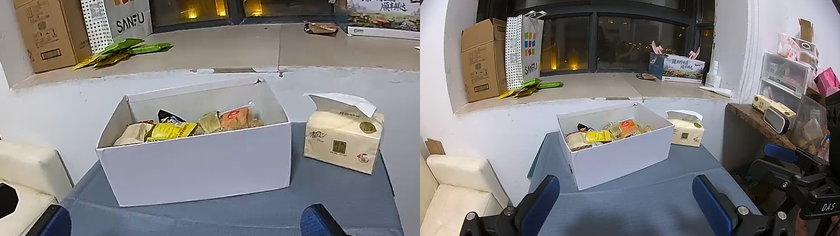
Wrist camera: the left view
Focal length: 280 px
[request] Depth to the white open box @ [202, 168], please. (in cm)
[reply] It's 39.6 cm away.
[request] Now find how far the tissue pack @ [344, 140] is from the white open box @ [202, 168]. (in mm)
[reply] Somewhere around 235 mm.
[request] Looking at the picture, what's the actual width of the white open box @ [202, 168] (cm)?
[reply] 27.7 cm, roughly.
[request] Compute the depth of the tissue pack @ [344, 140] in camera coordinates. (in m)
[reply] Somewhere near 0.393 m.
